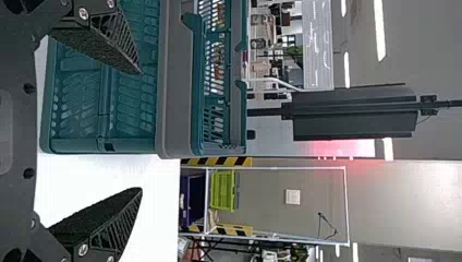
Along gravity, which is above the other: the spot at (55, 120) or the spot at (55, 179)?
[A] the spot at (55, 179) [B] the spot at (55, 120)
B
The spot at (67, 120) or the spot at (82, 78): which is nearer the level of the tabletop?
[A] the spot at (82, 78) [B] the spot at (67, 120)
B
